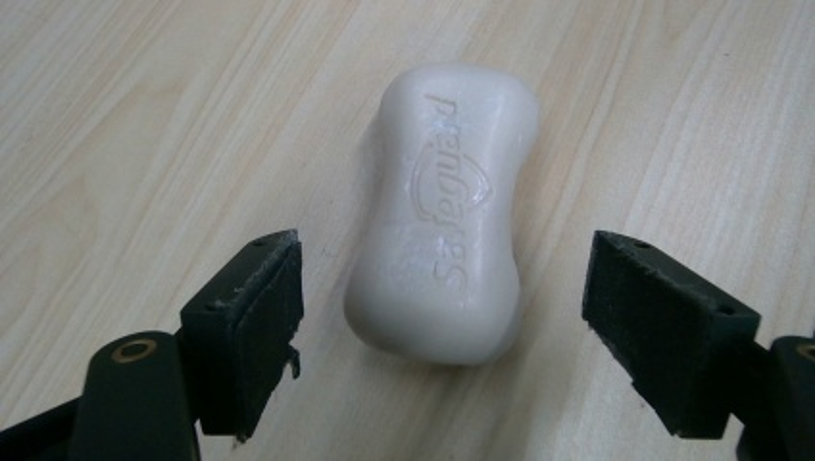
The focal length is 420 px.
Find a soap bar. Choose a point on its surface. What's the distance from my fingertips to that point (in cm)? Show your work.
Where the fingertips would meet: pixel (443, 258), depth ≈ 11.4 cm
Soap bar: pixel (433, 287), depth ≈ 11.0 cm
Ahead = object depth - fingertip depth = 11.0 - 11.4 = -0.4 cm
Right of the fingertips ≈ -0.3 cm
Down from the fingertips ≈ 0.7 cm
Straight-line distance = √(ahead² + right² + down²) = √((-0.4)² + (-0.3)² + 0.7²) = 0.9 cm
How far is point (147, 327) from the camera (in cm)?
14.7
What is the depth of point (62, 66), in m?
0.180
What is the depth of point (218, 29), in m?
0.177
